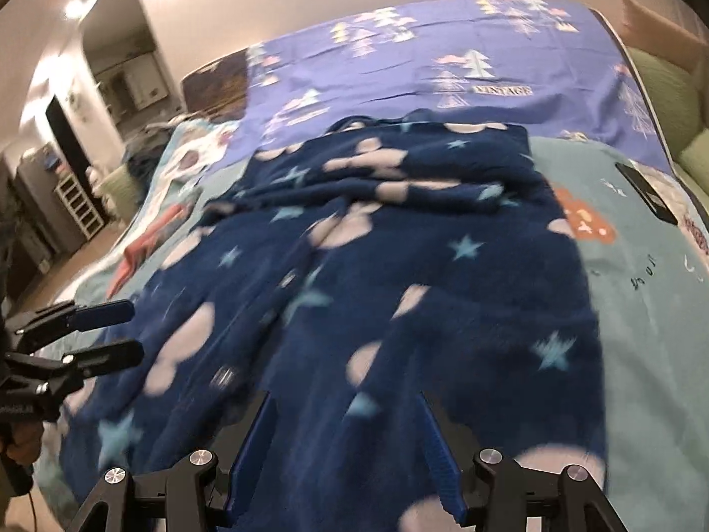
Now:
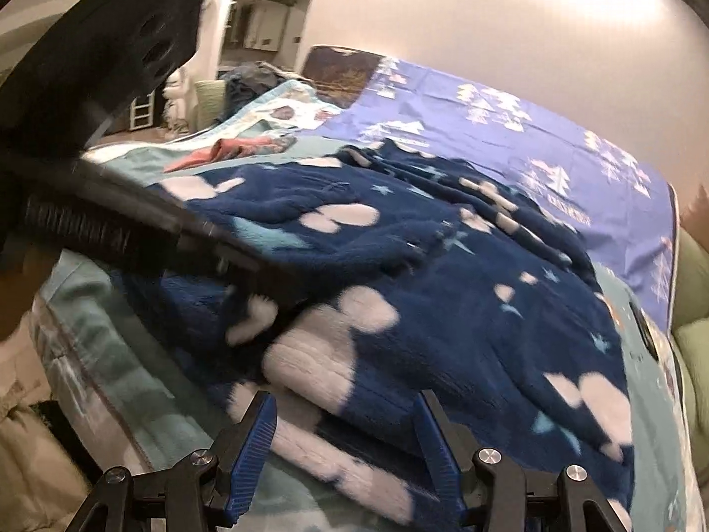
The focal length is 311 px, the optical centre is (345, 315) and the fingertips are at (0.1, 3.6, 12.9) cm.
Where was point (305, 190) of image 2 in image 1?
[148, 335]
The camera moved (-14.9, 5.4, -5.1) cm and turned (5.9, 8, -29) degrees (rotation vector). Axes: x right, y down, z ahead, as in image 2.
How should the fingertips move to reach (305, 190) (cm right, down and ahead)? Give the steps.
Match in image 1: (148, 335)
Lens distortion: too large to triangulate
Depth ≈ 23.9 cm
Right of the camera ≈ -3.3 cm
Down from the camera ≈ -10.2 cm
From the fingertips = (right, down, depth) − fingertips = (-3.3, -10.2, 23.9) − (0.1, 3.6, 12.9) = (-3.4, -13.8, 11.0) cm
If I closed now, would that point be between the fingertips? no
